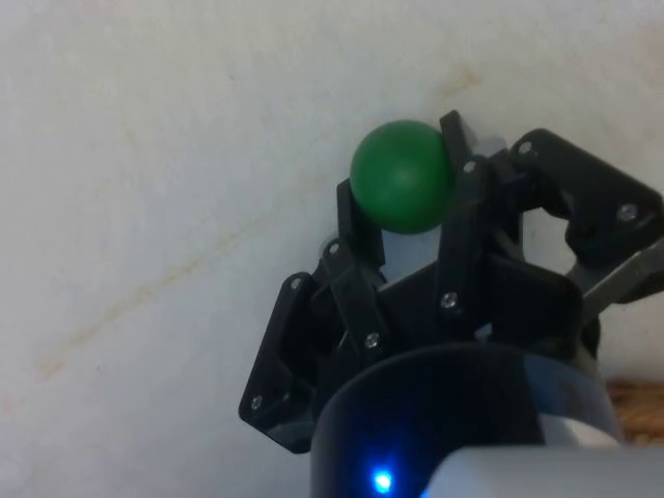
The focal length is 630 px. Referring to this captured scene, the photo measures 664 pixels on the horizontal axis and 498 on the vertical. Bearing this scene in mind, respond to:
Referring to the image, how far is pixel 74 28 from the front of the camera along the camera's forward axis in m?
0.281

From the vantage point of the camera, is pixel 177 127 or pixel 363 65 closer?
pixel 363 65

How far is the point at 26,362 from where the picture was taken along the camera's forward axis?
370 millimetres

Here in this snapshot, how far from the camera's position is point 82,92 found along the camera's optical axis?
0.293m

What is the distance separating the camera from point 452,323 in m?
0.141

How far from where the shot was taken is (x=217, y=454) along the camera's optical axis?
0.376 meters

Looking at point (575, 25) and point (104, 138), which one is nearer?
point (575, 25)

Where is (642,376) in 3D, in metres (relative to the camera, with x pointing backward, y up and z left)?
(-0.304, -0.055, -0.148)

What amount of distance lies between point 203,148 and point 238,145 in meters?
0.017

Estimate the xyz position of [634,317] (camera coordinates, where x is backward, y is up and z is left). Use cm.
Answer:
(-29.2, -2.7, -13.8)

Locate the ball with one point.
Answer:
(400, 176)

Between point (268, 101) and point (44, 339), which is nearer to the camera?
point (268, 101)

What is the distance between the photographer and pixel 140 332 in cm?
34.7

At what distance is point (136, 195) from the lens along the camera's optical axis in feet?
1.020

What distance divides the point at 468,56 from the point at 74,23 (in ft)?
0.562

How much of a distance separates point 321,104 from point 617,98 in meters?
0.121

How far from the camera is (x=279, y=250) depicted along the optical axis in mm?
310

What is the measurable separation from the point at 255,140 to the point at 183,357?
0.133 m
